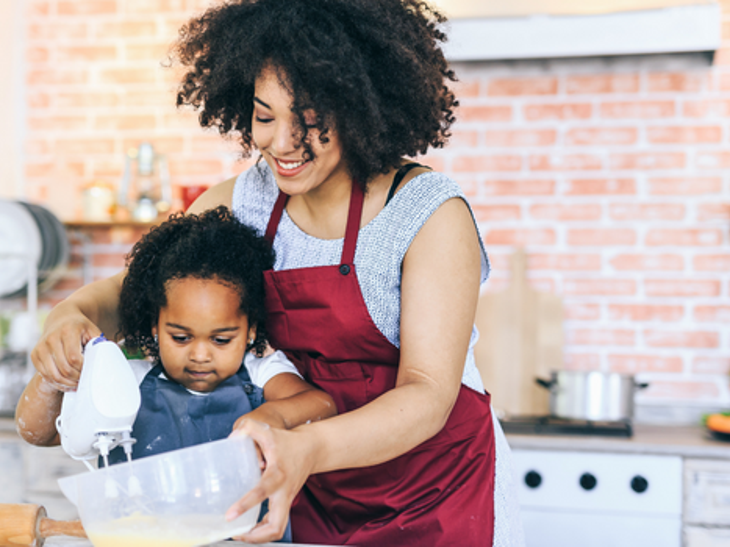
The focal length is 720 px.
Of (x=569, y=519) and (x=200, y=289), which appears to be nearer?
(x=200, y=289)

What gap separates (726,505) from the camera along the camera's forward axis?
80.5 inches

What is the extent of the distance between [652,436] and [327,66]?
171cm

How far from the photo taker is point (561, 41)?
2289 mm

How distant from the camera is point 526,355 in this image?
258 cm

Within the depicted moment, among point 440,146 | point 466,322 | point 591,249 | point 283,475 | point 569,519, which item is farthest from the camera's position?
point 591,249

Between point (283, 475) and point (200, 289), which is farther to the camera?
point (200, 289)

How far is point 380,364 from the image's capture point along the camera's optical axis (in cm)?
122

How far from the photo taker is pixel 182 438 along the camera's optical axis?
126 centimetres

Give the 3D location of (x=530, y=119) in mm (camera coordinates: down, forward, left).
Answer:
(-554, 2604, -597)

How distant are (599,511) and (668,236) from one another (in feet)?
3.25

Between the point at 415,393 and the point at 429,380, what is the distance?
3cm

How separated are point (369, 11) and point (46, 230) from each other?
179 cm

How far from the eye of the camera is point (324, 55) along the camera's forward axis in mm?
1076

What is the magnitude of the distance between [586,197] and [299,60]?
1.75 metres

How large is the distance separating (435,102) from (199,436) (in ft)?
2.33

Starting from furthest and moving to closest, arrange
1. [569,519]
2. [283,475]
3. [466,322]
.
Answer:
[569,519] > [466,322] > [283,475]

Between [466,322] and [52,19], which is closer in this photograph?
[466,322]

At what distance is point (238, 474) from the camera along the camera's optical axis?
770mm

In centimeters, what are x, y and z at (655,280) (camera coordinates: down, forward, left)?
(2, 253, -102)

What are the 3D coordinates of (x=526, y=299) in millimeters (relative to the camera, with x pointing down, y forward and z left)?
(92, 2580, -574)

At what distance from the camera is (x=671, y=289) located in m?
2.52

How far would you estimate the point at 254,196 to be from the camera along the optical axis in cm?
137
